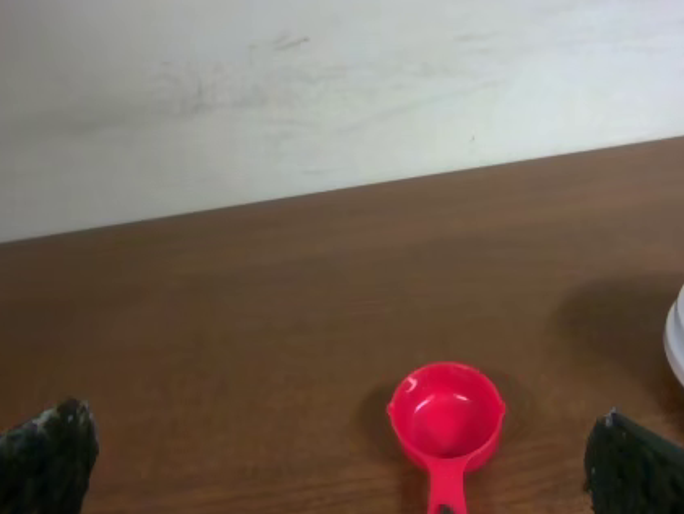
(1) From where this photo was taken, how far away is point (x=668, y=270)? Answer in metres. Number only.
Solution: 0.384
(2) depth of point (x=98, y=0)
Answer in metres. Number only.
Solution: 0.535
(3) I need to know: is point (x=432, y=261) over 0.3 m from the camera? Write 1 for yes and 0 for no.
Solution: 1
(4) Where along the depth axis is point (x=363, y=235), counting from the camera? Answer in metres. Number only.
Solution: 0.515
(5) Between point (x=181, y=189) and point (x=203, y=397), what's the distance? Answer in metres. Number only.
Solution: 0.349
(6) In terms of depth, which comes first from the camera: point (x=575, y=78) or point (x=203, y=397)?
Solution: point (x=203, y=397)
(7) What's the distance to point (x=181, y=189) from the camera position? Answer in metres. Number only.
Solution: 0.641
